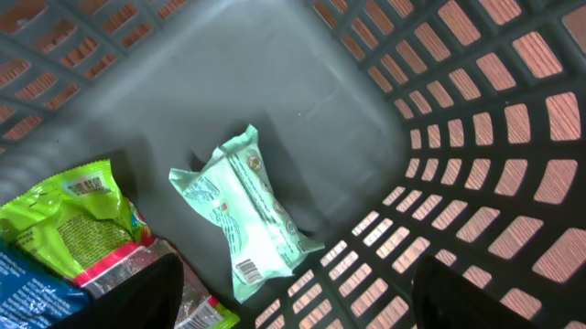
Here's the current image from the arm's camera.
After an up-down flip of the picture, where would the green packet near 226,192 sit relative to the blue packet near 39,300: left or right?
=> Right
From the camera's point of view, which way should the gripper move to get away from the blue packet near 39,300, left or right?
=> Right
If the screen darkens row by row starting at the top, which of the green packet near 226,192 or the blue packet near 39,300 goes dark first?
=> The green packet
